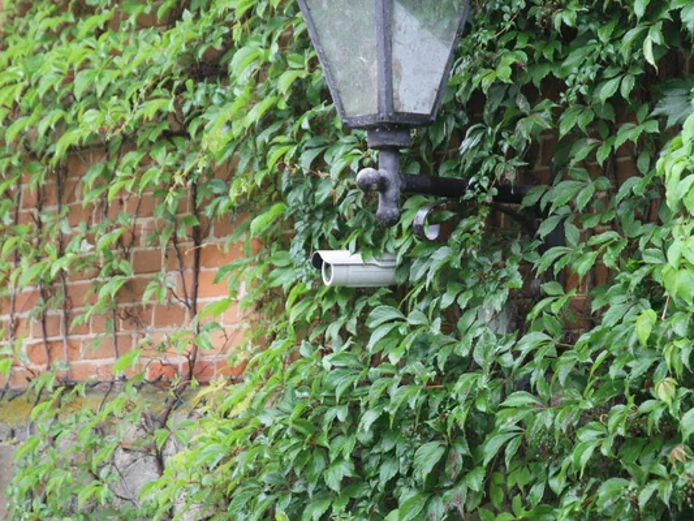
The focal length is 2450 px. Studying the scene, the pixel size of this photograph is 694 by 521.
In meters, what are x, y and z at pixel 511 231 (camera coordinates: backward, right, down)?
(-6.33, 0.42, -0.08)

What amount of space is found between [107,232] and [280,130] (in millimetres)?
1381

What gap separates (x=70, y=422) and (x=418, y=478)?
239 cm

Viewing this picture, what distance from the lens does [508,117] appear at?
20.1 ft

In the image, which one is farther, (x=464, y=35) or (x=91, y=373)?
(x=91, y=373)

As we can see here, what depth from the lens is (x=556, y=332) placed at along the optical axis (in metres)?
5.77

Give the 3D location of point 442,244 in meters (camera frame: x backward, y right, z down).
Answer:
(-6.46, 0.25, -0.04)

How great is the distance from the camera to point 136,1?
8338 millimetres

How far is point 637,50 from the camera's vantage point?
18.5 ft

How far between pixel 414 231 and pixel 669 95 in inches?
26.8

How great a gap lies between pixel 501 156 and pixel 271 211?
1.21 meters

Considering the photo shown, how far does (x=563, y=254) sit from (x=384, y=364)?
659mm

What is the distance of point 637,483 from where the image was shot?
5249 mm

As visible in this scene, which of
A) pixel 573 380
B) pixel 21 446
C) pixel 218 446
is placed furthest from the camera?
pixel 21 446

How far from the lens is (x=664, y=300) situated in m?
5.46

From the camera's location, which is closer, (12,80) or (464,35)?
(464,35)

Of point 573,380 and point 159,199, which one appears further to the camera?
point 159,199

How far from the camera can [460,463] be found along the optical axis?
5984mm

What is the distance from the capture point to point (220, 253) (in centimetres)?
789

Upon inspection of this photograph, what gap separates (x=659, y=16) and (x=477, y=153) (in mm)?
799

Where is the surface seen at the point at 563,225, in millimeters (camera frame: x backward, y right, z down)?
(-6010, 531, -85)

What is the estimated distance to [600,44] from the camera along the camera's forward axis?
5799mm

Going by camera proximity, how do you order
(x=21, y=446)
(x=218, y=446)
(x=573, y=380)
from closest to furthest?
(x=573, y=380)
(x=218, y=446)
(x=21, y=446)
